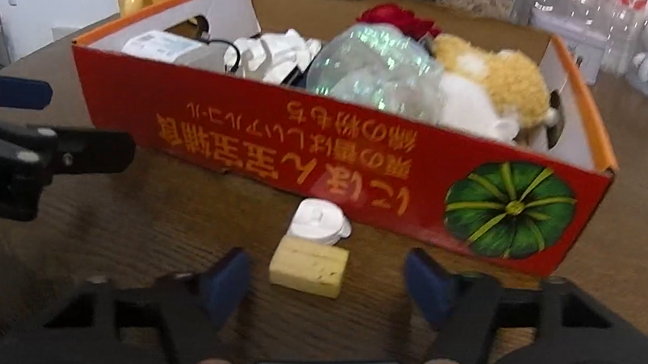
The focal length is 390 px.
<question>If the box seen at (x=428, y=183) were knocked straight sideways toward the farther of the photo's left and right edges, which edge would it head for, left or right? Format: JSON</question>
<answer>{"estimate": "left"}</answer>
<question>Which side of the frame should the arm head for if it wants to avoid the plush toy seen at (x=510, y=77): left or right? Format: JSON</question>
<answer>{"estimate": "left"}</answer>
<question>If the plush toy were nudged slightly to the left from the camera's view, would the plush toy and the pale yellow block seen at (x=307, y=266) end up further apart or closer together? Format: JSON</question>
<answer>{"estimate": "closer together"}</answer>
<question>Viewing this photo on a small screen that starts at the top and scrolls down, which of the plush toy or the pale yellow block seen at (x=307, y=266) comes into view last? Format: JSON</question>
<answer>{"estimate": "the pale yellow block"}</answer>
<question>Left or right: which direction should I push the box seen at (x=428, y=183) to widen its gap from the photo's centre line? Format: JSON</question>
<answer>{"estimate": "right"}</answer>
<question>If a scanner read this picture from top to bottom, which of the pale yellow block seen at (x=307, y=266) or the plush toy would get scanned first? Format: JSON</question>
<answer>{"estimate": "the plush toy"}</answer>
